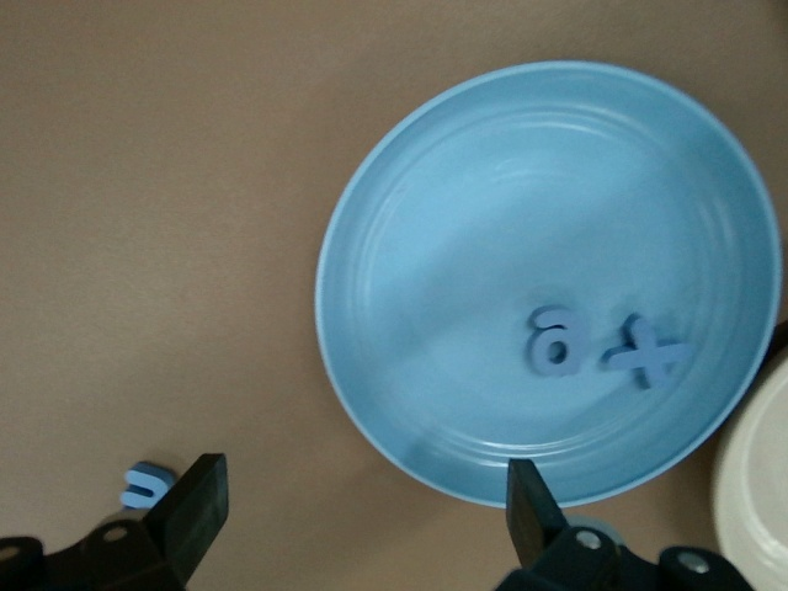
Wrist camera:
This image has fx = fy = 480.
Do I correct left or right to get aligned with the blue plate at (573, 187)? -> right
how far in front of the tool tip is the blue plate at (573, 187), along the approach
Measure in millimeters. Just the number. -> 57
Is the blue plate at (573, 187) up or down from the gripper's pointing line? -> up
